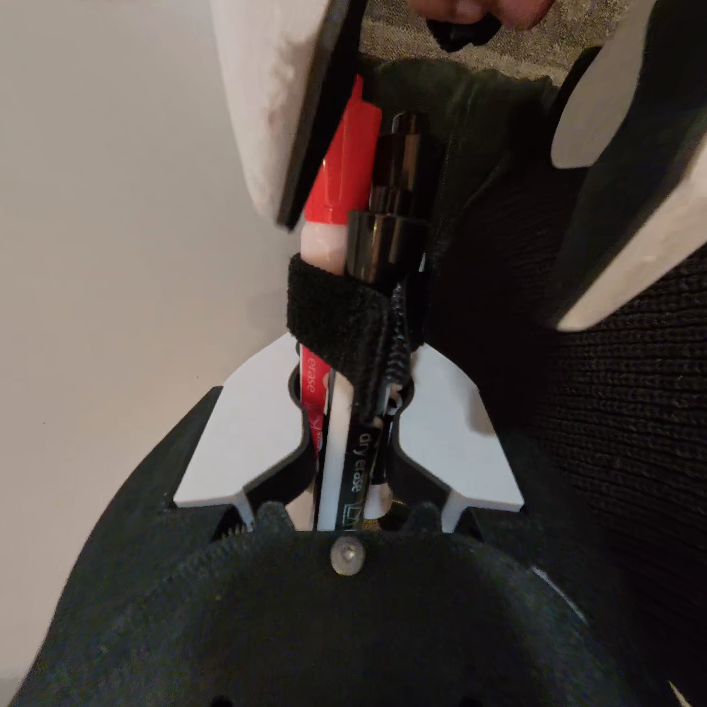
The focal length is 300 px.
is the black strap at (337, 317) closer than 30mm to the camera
No
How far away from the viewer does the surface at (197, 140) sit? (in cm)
15.6cm
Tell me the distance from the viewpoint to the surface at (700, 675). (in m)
0.116m
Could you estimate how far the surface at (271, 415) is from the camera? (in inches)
3.2in
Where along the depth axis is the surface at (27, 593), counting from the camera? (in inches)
8.0in
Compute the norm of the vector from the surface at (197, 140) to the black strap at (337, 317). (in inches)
6.2in
